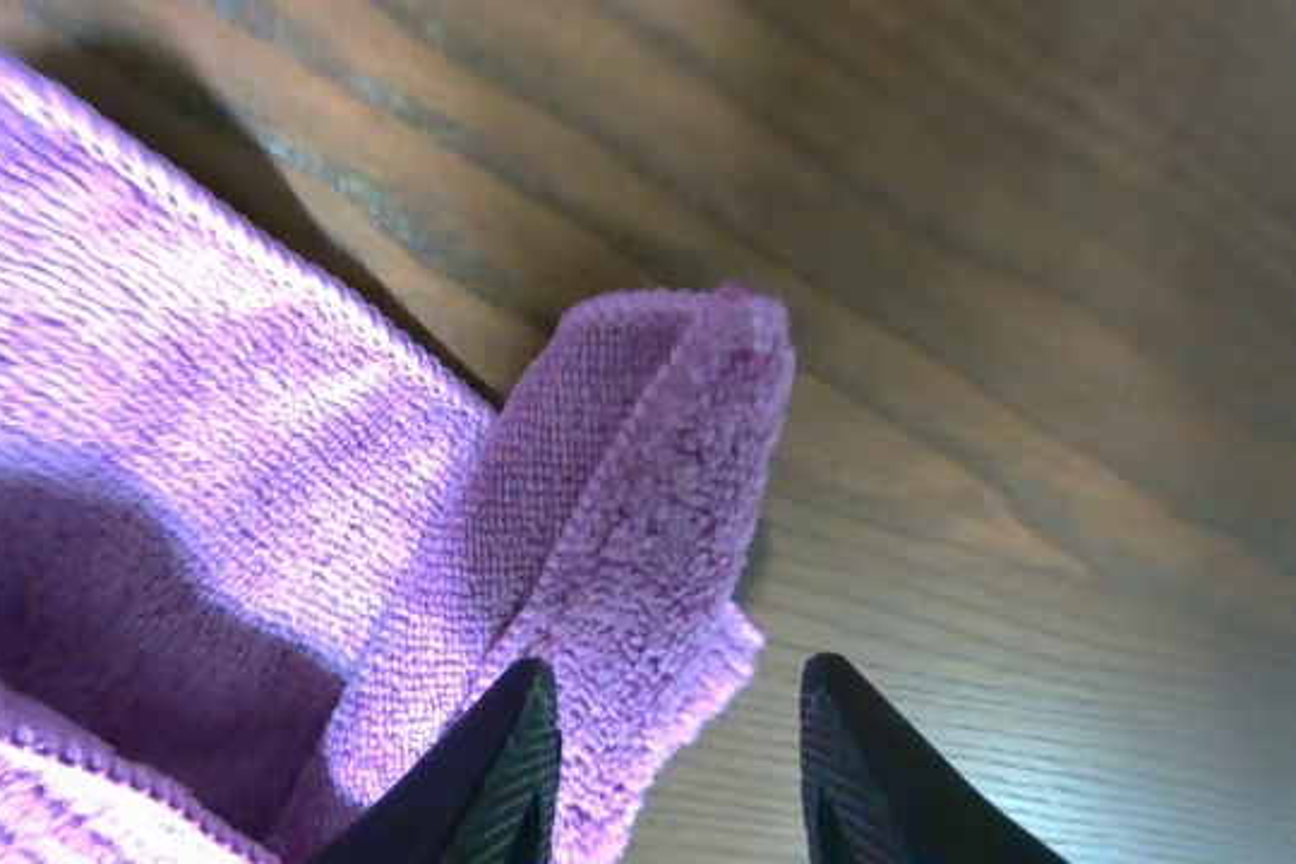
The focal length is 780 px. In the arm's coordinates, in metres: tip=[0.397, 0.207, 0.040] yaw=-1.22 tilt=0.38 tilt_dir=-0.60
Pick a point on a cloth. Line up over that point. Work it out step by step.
Cloth: pixel (253, 543)
Where the gripper would land: (585, 567)
Offset right in the picture ≈ -0.053 m
Offset up in the picture ≈ 0.011 m
Picture right, in the arm's axes = (cos(yaw), sin(yaw)) = (cos(-1.22), sin(-1.22)) = (0.344, -0.939)
Picture up, in the arm's axes = (-sin(yaw), cos(yaw)) = (0.939, 0.344)
Move = offset right × picture right + offset up × picture up = -0.053 × (0.344, -0.939) + 0.011 × (0.939, 0.344) = (-0.008, 0.054) m
Target = tip + move = (0.397, 0.207) + (-0.008, 0.054) = (0.389, 0.261) m
Distance to move = √((-0.008)² + 0.054²) = 0.055 m
Lined up before the move (within 0.02 m)? 0.055 ≥ 0.02, so no
